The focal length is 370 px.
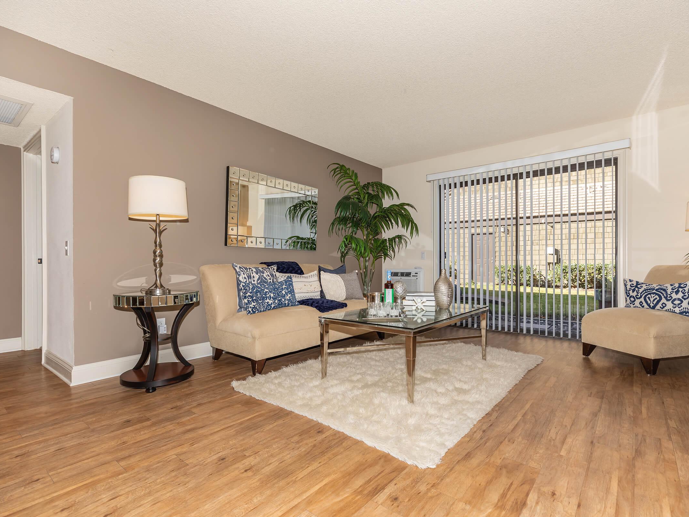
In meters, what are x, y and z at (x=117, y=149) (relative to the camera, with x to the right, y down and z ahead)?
(-1.86, -0.89, 3.08)

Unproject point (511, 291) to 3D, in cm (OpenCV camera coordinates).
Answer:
(219, 43, 484)

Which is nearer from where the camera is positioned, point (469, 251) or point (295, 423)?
point (295, 423)

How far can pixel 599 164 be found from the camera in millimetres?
4285

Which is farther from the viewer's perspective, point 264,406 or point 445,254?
point 445,254

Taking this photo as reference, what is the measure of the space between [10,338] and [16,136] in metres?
2.04

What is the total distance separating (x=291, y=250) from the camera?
4.57 metres

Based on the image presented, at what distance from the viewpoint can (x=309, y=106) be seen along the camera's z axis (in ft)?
12.5

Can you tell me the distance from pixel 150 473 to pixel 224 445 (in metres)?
0.34

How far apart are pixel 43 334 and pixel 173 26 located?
2.84m

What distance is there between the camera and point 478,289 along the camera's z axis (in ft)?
16.8

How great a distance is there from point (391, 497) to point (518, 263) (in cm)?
403

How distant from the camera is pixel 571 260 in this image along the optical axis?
4394mm

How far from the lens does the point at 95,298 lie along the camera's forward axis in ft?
9.74

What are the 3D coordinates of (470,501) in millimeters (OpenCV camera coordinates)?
(479, 923, 1408)

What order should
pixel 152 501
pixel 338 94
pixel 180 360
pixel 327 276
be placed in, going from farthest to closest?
1. pixel 327 276
2. pixel 338 94
3. pixel 180 360
4. pixel 152 501

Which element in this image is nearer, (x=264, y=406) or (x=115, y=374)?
(x=264, y=406)

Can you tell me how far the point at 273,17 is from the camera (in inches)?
95.0

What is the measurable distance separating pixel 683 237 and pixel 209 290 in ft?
15.4

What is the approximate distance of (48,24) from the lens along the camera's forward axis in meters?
2.47

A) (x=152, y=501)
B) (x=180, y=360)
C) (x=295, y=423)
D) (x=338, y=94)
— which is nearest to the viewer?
(x=152, y=501)

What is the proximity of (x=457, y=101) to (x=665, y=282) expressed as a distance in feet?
8.70

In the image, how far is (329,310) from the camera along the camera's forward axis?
366cm
